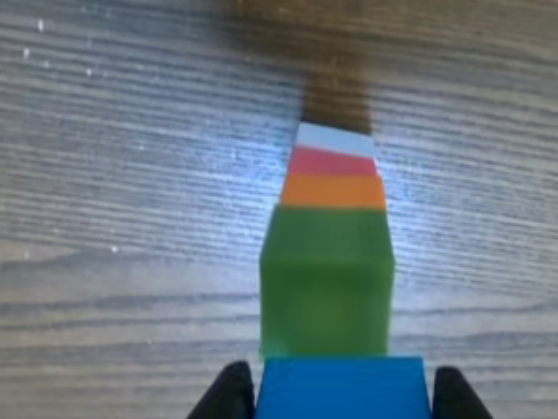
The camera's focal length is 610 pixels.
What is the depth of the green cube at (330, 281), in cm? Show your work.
Actual span ≈ 2.6 cm
Edges: (261, 281), (392, 281)
Apparent span = 392 - 261 = 131 px
Depth = focal length * actual span / apparent span = 610 * 2.6 / 131 = 12.1 cm
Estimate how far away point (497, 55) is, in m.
0.203
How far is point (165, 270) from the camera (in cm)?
23.0
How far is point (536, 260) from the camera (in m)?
0.233
